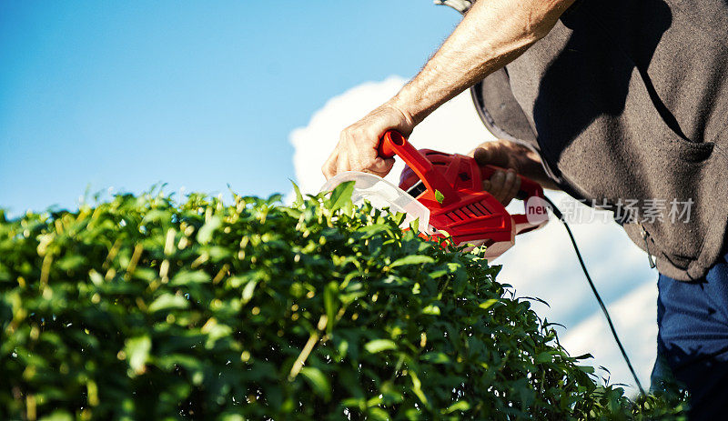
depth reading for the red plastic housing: 32.0 inches.
